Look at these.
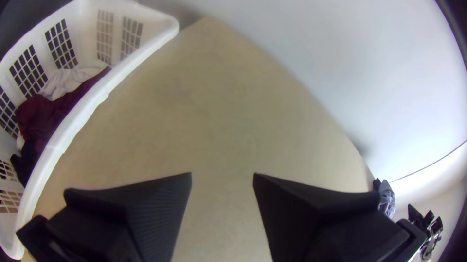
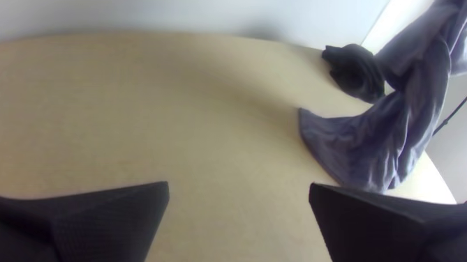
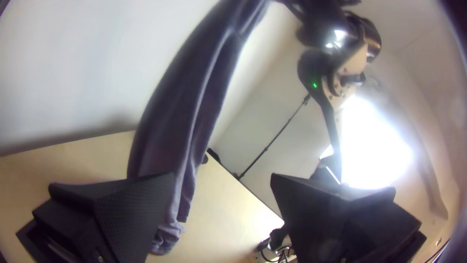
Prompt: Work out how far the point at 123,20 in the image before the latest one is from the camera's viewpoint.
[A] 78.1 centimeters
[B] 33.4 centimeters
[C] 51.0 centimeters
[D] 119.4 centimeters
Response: [C]

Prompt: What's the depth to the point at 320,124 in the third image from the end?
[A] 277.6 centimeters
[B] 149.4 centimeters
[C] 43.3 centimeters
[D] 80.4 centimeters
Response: [C]

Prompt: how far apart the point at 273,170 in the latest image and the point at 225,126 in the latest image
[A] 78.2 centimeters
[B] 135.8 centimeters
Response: [A]

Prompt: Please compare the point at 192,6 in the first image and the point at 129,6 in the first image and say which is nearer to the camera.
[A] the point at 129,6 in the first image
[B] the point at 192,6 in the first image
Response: [A]

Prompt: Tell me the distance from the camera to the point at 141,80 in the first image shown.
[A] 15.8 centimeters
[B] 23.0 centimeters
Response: [B]

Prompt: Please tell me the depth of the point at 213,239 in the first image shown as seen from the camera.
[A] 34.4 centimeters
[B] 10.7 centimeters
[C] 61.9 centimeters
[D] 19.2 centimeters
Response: [D]

